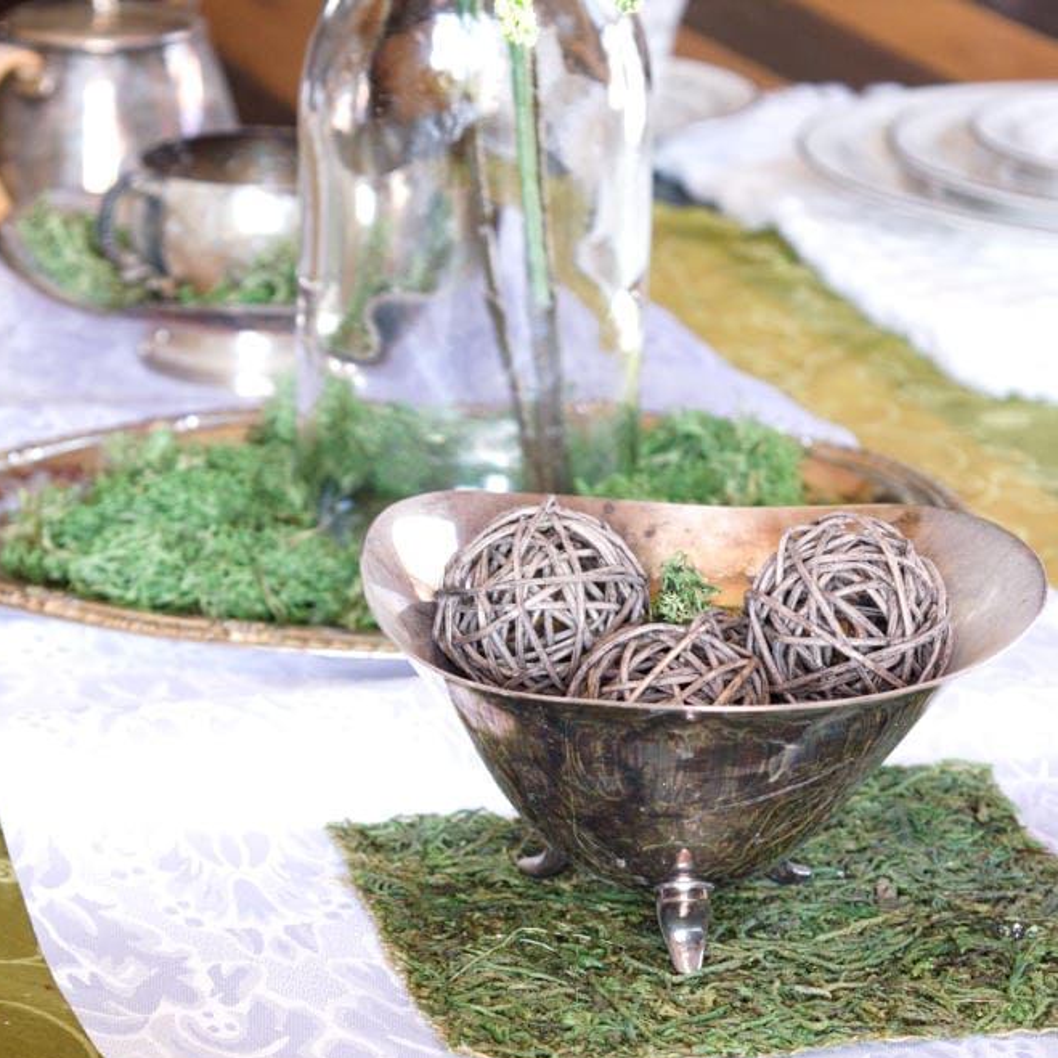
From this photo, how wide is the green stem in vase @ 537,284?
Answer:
Around 0.3 inches, I'd say.
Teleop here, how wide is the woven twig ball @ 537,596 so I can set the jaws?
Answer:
roughly 2.0 inches
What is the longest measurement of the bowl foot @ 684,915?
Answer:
1.2 inches.
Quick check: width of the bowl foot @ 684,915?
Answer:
Close to 0.5 inches.
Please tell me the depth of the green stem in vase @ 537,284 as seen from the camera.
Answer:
Somewhere near 35.9 inches.
